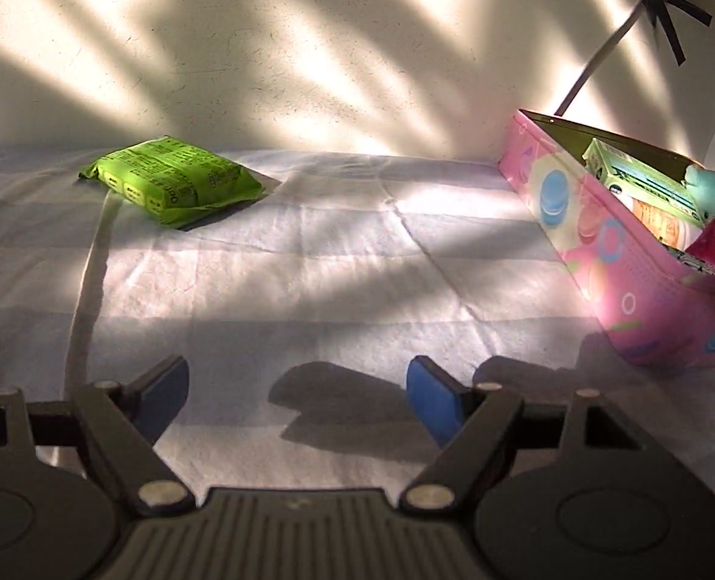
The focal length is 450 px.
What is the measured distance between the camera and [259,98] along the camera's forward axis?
1.262 feet

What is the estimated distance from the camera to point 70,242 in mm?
246

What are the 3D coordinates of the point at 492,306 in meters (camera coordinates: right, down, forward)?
(0.082, 0.011, 0.267)

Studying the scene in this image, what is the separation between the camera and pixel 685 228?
30.1cm

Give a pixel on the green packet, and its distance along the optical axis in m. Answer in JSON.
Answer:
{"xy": [170, 180], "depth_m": 0.278}

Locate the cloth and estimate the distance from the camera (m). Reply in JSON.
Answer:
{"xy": [307, 262], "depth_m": 0.272}

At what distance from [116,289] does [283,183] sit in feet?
0.553

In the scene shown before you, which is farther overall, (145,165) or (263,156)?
(263,156)

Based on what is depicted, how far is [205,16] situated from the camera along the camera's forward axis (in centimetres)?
32.1

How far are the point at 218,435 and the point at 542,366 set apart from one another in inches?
6.68

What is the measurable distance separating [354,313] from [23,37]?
381 millimetres

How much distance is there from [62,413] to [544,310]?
0.265 m

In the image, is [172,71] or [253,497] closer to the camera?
[253,497]

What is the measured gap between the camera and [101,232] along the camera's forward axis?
0.257 m

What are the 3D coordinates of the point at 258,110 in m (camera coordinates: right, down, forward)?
(-0.090, -0.167, 0.393)

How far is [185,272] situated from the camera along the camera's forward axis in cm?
24.5

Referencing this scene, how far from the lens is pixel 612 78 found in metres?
0.443

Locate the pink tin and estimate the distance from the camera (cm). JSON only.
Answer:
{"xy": [605, 255], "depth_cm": 27.3}

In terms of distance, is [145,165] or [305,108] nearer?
[145,165]

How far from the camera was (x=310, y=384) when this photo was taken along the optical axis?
7.94 inches
